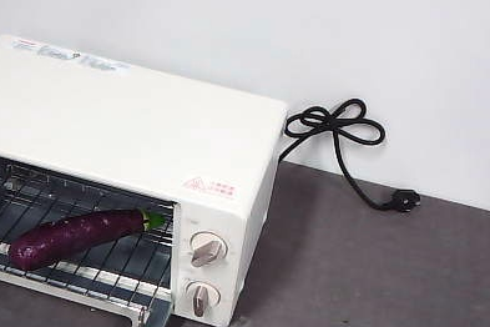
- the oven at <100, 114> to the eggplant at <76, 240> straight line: 13.6 cm
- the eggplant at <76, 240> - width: 3.7 cm
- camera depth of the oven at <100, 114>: 59.7 cm
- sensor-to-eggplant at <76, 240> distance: 59.3 cm
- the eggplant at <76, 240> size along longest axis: 17.7 cm
